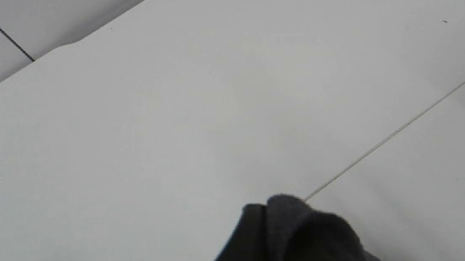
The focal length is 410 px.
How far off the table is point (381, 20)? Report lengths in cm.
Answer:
0.0
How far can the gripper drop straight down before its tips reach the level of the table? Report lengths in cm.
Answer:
35.4
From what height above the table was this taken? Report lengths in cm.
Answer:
46.7
